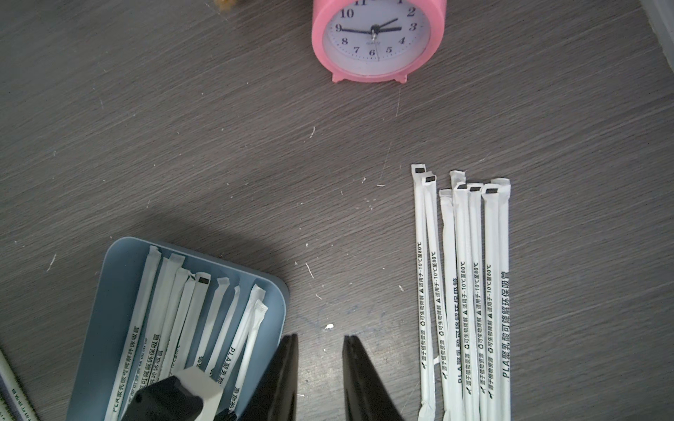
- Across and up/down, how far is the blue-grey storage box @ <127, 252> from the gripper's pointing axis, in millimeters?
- Move 202mm to the left and 52mm down.
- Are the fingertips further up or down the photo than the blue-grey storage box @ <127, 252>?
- The fingertips are further down in the photo.
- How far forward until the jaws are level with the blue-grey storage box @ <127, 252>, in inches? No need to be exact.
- That'd be 5in.
